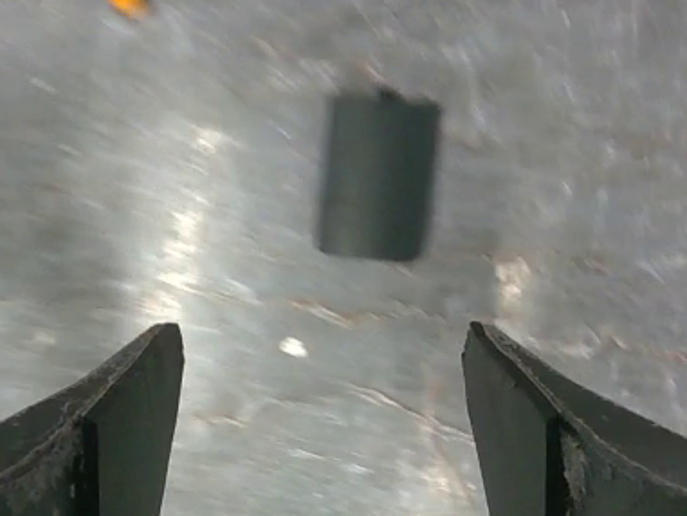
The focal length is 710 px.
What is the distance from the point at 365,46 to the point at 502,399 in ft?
0.532

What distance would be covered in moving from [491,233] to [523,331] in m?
0.037

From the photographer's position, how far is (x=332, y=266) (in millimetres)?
256

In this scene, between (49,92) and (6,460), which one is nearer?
(6,460)

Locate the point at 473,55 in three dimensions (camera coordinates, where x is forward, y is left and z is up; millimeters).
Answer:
(244, -45, 70)

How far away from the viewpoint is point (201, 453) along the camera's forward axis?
269 mm

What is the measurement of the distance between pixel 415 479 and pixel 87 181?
0.165 metres

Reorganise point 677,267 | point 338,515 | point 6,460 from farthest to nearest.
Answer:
point 338,515, point 677,267, point 6,460

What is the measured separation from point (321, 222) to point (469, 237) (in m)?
0.053

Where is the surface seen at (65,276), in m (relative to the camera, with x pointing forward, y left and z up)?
(0.268, 0.107, -0.007)

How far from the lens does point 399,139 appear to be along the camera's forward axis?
0.805 ft

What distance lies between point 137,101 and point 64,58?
1.30 inches

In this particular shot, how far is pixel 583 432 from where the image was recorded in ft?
0.297

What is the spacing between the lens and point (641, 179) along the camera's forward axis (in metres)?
0.242

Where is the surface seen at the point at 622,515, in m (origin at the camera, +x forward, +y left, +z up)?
(0.073, -0.029, -0.027)

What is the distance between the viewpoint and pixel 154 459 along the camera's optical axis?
0.418 ft

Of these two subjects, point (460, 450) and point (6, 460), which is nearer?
point (6, 460)

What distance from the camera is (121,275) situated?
0.872 feet

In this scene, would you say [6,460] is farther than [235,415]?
No

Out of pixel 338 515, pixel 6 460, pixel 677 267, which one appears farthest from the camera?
pixel 338 515

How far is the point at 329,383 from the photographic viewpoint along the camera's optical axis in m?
0.261

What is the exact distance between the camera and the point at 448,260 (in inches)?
9.90

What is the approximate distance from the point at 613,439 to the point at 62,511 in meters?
0.068
